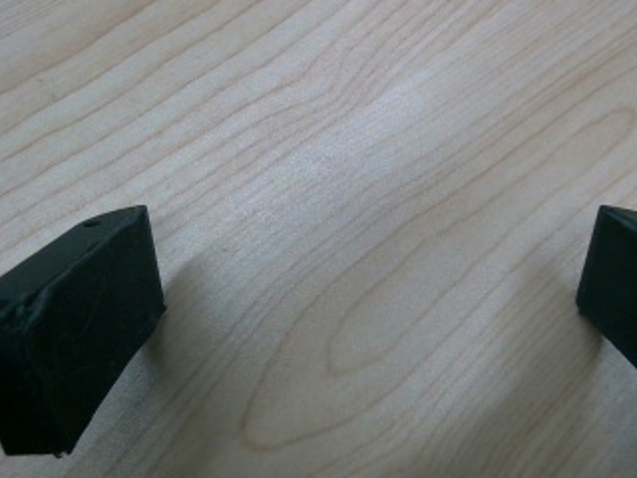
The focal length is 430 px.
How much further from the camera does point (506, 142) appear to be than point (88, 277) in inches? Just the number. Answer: 1.9
